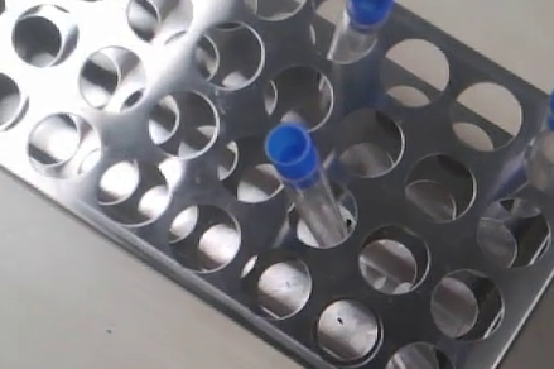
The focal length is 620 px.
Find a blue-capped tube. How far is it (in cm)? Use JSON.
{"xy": [292, 153], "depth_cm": 15.5}
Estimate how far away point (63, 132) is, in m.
0.195
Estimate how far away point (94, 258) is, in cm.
27.3
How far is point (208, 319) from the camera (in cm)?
26.9
